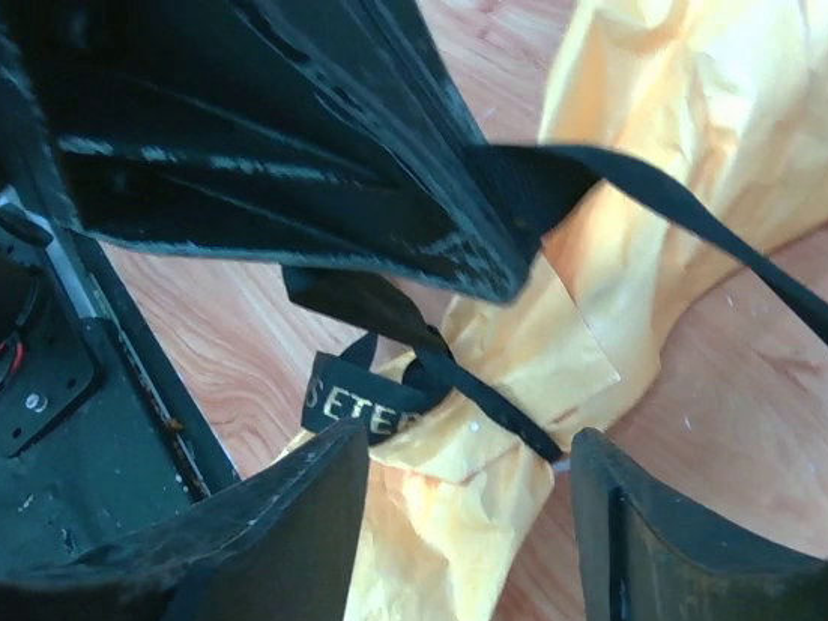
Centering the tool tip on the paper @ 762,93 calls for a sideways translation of nine centimetres right.
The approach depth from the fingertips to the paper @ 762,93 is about twelve centimetres.
